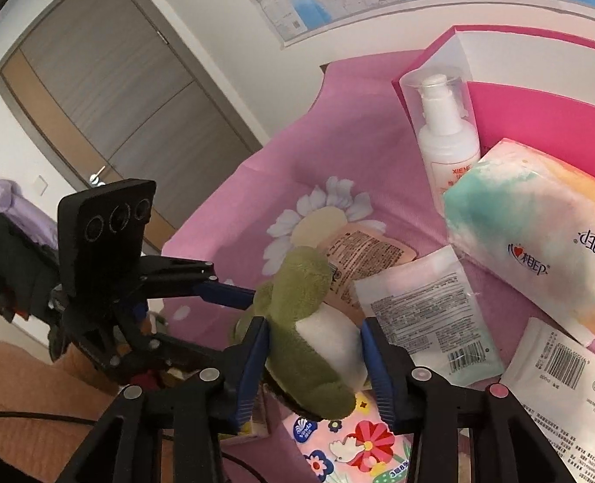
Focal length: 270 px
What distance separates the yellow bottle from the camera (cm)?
not in the image
nearer the camera? the point at (187, 222) or the point at (101, 151)
the point at (187, 222)
Give the pixel coordinates of the white pump bottle.
(445, 133)
What depth would a depth sensor at the camera report for the point at (250, 361) (cm)?
8.2 centimetres
